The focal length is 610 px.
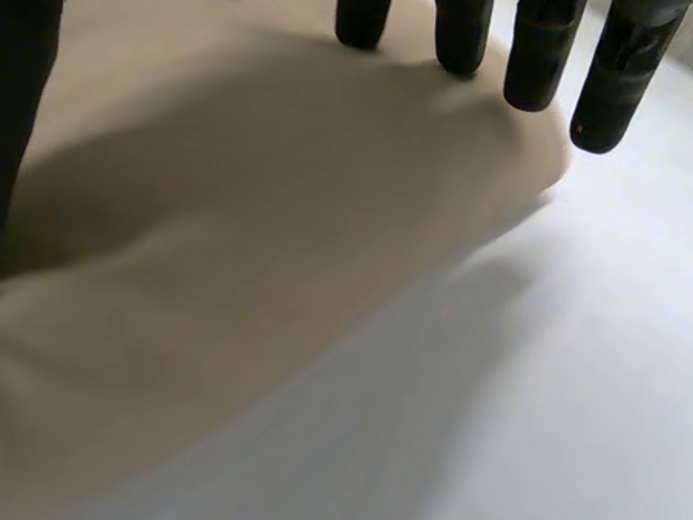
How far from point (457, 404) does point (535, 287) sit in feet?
0.21

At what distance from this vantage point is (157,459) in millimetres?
112

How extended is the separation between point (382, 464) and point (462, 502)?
19 mm

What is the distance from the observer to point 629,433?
161 millimetres

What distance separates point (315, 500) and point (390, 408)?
1.22 inches

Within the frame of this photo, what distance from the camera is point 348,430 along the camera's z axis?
0.13m

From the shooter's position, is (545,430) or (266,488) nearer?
(266,488)

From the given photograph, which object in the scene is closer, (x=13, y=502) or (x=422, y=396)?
(x=13, y=502)

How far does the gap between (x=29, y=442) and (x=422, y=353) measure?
0.302 feet

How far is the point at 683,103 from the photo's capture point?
451 millimetres

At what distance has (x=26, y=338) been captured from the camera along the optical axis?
113 millimetres

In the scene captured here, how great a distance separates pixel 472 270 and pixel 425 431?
0.07 metres

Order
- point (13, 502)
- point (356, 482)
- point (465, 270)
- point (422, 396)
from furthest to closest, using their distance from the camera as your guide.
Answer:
1. point (465, 270)
2. point (422, 396)
3. point (356, 482)
4. point (13, 502)

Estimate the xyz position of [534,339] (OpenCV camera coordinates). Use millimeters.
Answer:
(55, 23, 177)

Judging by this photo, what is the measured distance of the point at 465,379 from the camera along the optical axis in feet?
0.51

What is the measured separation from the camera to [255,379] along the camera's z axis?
12.4cm

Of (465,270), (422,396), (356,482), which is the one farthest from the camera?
(465,270)

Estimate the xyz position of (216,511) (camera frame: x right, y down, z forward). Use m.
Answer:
(-0.024, 0.046, 0.108)

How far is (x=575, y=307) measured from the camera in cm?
19.6

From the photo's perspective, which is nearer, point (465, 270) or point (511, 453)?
point (511, 453)

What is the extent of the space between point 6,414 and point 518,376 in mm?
122

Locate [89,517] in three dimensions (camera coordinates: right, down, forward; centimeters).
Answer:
(-4.4, 4.4, 10.1)

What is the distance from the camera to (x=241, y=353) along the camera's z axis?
0.12 meters
